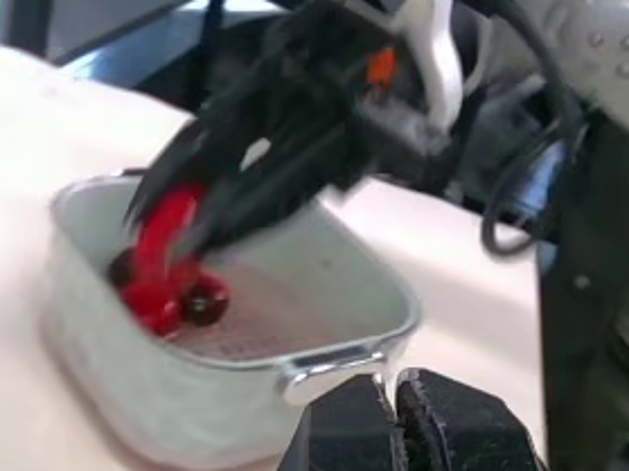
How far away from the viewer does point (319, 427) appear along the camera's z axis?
7.6 centimetres

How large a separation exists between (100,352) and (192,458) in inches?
2.26

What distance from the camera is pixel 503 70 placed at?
33.0cm

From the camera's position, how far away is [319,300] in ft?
1.501

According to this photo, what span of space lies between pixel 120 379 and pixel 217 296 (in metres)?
0.092

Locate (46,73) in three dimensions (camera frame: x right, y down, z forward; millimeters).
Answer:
(-212, -127, 722)

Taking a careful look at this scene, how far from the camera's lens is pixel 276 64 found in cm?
31.5

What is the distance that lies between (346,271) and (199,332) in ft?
0.255

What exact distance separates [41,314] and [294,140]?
199 millimetres

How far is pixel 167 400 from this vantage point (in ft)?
1.102

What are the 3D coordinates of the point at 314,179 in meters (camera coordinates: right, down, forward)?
(0.000, -0.019, 0.312)

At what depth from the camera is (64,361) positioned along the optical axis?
1.354 feet

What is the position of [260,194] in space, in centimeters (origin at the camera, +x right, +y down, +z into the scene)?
(-1.9, -1.4, 31.7)

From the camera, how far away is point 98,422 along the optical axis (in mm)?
384

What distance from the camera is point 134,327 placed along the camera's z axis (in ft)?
1.090

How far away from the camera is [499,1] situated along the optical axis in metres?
0.277
